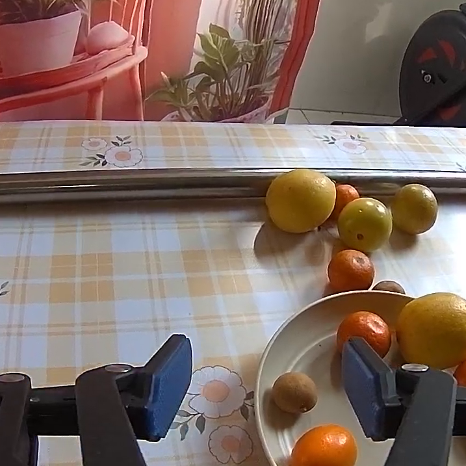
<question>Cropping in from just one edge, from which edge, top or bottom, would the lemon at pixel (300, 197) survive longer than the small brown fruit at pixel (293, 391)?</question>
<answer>Bottom</answer>
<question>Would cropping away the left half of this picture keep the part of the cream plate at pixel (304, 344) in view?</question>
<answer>Yes</answer>
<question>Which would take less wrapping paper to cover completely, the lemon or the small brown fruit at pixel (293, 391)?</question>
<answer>The small brown fruit</answer>
